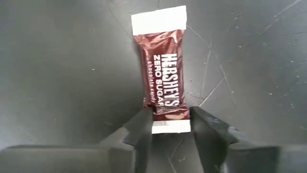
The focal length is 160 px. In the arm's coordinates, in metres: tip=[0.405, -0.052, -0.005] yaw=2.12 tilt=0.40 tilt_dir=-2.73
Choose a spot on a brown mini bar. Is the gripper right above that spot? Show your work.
Brown mini bar: pixel (163, 72)
Where the gripper would land: (170, 113)
Gap right in the picture ~ -0.007 m
Gap up in the picture ~ 0.027 m
Picture right, in the arm's axes = (cos(yaw), sin(yaw)) = (cos(2.12), sin(2.12)) = (-0.522, 0.853)
Picture up, in the arm's axes = (-sin(yaw), cos(yaw)) = (-0.853, -0.522)
Move = gap right * picture right + gap up * picture up = -0.007 * (-0.522, 0.853) + 0.027 * (-0.853, -0.522) = (-0.019, -0.020) m
New position = tip + move = (0.405, -0.052) + (-0.019, -0.020) = (0.386, -0.072) m
Distance to move = sqrt((-0.019)**2 + (-0.020)**2) = 0.028 m
Lined up (within 0.02 m)? 0.028 >= 0.02, so no
